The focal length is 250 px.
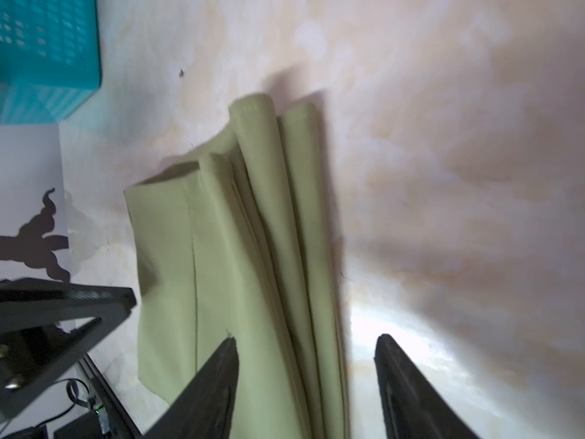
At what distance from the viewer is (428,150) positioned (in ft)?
0.320

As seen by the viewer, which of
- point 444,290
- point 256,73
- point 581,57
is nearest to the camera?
point 581,57

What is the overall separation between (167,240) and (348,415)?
0.173m

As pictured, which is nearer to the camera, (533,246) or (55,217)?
(533,246)

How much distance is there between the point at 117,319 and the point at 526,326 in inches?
9.30

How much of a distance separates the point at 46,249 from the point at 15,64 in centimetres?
49.0

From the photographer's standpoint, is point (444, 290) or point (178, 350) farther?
point (178, 350)

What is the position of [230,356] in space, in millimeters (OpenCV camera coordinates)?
(-21, 45, 90)

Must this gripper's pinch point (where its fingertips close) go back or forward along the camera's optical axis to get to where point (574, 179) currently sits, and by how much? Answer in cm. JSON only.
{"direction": "back", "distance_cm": 2.4}

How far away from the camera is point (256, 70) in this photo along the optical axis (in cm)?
15.5

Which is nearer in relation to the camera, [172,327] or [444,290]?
[444,290]

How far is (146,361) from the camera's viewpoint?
23.2 cm

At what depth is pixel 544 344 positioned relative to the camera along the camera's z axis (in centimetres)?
8.1

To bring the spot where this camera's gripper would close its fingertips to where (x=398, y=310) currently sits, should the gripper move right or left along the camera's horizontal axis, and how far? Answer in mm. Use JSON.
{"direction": "right", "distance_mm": 45}

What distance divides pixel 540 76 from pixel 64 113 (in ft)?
2.069

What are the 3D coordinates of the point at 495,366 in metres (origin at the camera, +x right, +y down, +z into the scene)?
(0.077, 0.052, 0.091)

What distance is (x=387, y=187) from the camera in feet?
0.361

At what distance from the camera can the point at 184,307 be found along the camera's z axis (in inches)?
8.03

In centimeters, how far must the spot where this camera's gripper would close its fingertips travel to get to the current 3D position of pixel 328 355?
4.3

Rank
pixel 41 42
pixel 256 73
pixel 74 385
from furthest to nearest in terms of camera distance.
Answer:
1. pixel 74 385
2. pixel 41 42
3. pixel 256 73

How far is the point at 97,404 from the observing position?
1.522 ft

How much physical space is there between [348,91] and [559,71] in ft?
0.244

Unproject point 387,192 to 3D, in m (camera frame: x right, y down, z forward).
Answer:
(0.044, -0.012, 0.110)

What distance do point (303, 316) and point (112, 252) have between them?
0.366m

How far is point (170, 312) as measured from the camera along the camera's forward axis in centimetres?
21.4

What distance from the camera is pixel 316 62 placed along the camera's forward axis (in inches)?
4.97

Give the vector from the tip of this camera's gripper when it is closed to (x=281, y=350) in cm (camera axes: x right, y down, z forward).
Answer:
(-1.0, 1.8, 3.7)
